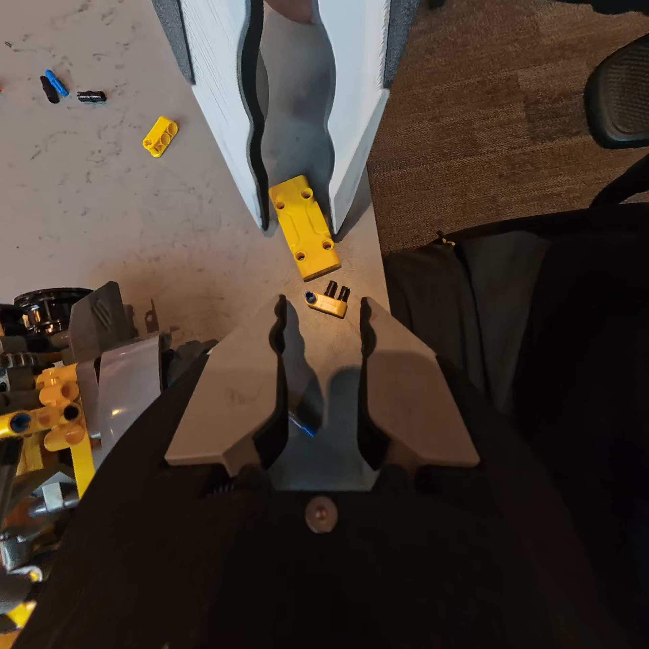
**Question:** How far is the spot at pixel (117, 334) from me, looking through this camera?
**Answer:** I'd estimate 13.1 cm.

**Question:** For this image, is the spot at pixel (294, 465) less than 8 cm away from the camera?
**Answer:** No

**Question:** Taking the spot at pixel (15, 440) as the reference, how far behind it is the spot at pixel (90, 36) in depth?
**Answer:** 9.8 cm farther.

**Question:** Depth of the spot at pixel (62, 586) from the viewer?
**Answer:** That's 4.5 cm.

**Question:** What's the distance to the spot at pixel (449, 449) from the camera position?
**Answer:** 6.5 cm from the camera.

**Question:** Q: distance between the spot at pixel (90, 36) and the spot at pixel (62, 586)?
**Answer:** Around 29.3 cm.

